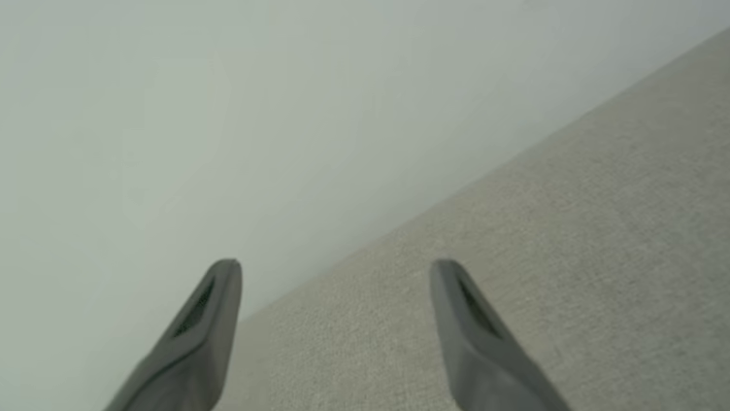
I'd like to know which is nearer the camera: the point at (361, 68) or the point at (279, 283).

point at (361, 68)

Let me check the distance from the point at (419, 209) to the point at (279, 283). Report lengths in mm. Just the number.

242

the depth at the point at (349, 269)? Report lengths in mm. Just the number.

459

